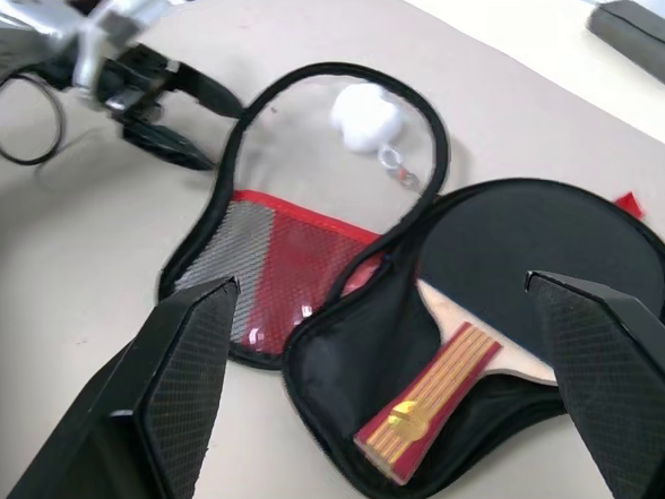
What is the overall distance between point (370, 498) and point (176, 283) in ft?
0.612

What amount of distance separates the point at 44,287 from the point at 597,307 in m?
0.361

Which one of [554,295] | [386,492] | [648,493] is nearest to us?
[648,493]

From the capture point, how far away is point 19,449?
0.850 ft

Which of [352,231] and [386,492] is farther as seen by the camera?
[352,231]

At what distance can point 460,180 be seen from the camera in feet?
1.252

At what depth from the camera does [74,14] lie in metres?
0.320

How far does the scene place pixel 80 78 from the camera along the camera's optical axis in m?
0.320

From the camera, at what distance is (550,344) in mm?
97

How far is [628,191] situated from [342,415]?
1.020 feet

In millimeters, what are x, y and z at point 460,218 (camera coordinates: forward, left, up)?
(338, -97, 23)

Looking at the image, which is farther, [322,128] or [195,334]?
[322,128]

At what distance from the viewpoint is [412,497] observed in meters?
0.215

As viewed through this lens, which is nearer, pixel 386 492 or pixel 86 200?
pixel 386 492

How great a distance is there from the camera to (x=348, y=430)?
23.8 centimetres

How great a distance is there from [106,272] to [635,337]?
34.5 centimetres

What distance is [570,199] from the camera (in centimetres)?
34.3

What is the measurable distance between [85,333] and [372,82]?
1.042 ft

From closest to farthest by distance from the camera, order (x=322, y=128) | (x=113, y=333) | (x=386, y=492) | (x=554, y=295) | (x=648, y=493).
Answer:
1. (x=648, y=493)
2. (x=554, y=295)
3. (x=386, y=492)
4. (x=113, y=333)
5. (x=322, y=128)

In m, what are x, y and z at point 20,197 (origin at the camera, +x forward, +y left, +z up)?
(0.382, 0.268, 0.045)

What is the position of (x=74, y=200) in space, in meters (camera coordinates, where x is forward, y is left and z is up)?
(0.379, 0.220, 0.041)

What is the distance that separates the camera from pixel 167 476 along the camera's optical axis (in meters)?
0.066

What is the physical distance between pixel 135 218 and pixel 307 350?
194 millimetres
